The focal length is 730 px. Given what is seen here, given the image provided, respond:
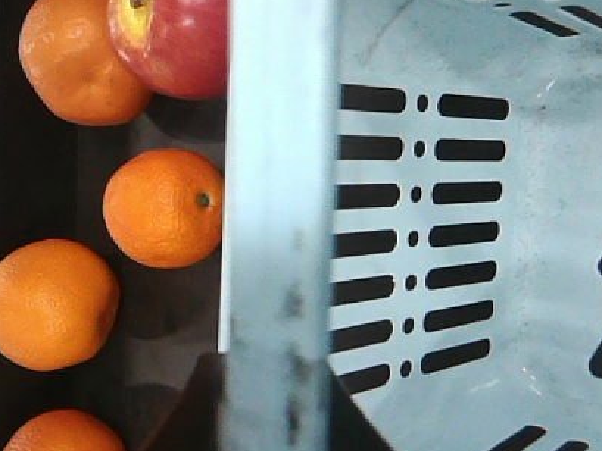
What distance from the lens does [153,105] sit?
0.497 m

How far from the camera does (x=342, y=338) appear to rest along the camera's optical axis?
258mm

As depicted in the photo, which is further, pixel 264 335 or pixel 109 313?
pixel 109 313

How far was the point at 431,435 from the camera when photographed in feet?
0.921

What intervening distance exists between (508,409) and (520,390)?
0.042 feet

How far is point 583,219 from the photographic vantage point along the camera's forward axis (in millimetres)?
293

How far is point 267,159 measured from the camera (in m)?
0.082

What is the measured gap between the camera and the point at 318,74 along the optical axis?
8.0cm

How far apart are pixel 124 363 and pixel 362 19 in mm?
380

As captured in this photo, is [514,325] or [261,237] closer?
[261,237]

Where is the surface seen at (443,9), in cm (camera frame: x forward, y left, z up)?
(23.7, -4.6, 7.0)

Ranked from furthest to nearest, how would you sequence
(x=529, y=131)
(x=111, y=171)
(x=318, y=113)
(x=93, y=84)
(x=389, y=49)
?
(x=111, y=171), (x=93, y=84), (x=529, y=131), (x=389, y=49), (x=318, y=113)

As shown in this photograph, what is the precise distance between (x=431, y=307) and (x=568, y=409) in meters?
0.071

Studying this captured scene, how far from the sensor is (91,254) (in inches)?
19.92

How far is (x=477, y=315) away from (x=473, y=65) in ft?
0.332

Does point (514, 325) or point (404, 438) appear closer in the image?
point (404, 438)

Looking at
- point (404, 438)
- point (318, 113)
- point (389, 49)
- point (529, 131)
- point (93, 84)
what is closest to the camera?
point (318, 113)

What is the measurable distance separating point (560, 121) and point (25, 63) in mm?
320

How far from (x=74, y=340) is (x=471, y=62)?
0.330 m

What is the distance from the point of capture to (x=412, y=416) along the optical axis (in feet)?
0.922

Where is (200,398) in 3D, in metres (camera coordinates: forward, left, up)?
(0.098, 0.013, -0.023)

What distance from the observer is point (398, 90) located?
0.257 m

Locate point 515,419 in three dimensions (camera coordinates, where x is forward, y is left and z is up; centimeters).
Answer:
(29.5, -8.4, -7.7)
